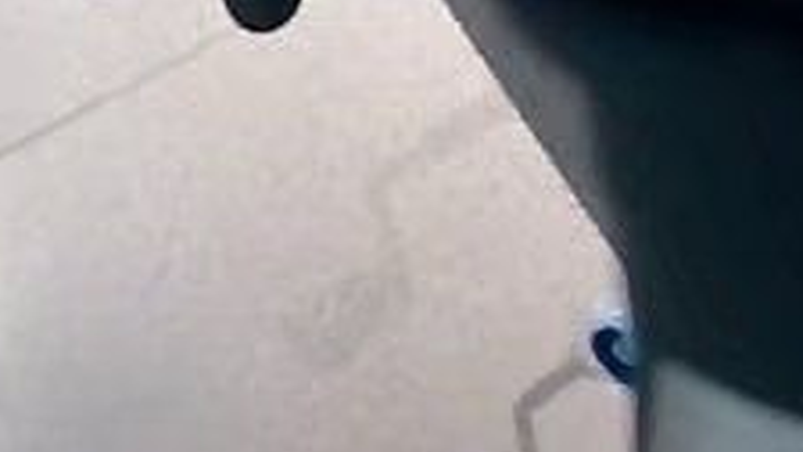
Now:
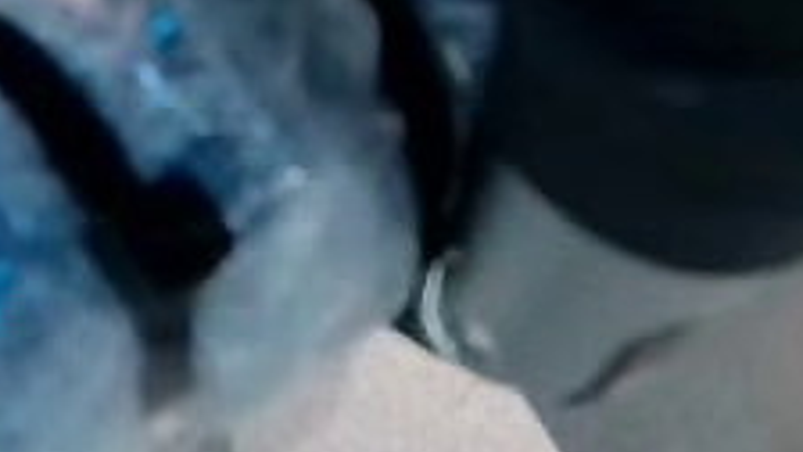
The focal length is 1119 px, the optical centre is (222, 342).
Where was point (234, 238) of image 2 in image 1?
moved
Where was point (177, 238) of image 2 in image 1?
moved
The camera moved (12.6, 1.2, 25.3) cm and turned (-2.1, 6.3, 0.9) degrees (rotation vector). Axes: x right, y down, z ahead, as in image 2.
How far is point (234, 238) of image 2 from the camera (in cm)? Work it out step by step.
Match in image 1: it moved, so can't triangulate
Depth: about 9.6 cm
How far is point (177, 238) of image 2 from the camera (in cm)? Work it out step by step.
Match in image 1: it moved, so can't triangulate
Depth: about 9.5 cm
